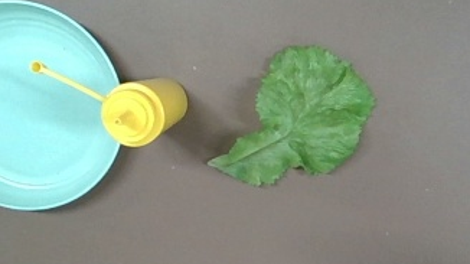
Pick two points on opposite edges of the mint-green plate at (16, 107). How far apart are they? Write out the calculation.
True span ≈ 19.7 cm
Edge pixels: (14, 208), (19, 0)
Span in pixels = √((19 − 14)² + (208 − 0)²) = 208 px
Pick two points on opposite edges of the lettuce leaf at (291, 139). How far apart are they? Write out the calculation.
True span ≈ 14.5 cm
Edge pixels: (264, 185), (341, 60)
Span in pixels = √((341 − 264)² + (185 − 60)²) = 147 px
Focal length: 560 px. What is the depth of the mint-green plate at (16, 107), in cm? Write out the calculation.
Distance from the camera = focal length × true span / span in pixels = 560 × 19.7 / 208 = 53.0 cm
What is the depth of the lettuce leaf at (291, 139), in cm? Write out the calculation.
Distance from the camera = focal length × true span / span in pixels = 560 × 14.5 / 147 = 55.2 cm
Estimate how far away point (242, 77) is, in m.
0.549
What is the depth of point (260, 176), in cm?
56.7
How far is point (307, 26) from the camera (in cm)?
53.8
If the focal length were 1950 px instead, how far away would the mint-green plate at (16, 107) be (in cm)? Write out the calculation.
Distance from the camera = focal length × true span / span in pixels = 1950 × 19.7 / 208 = 184.7 cm
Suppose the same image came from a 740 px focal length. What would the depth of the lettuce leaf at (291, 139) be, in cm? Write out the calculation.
Distance from the camera = focal length × true span / span in pixels = 740 × 14.5 / 147 = 73.0 cm
